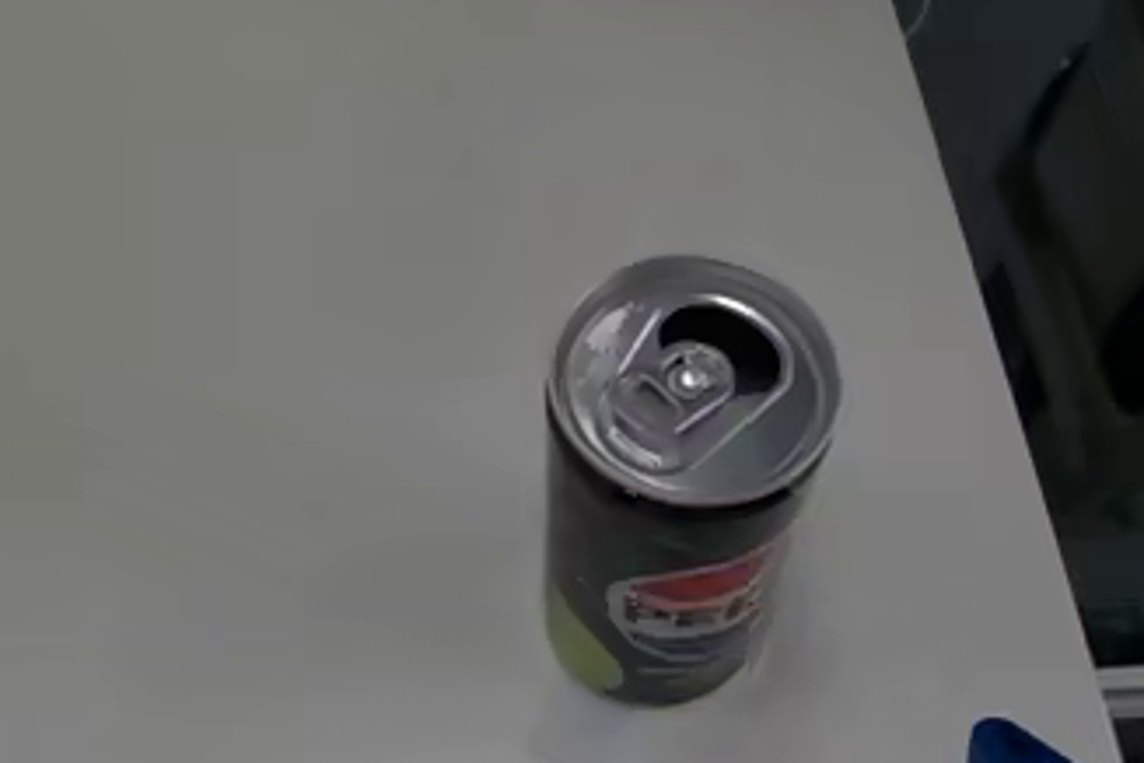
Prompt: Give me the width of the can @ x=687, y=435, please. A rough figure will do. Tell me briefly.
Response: It measures about 2 inches.

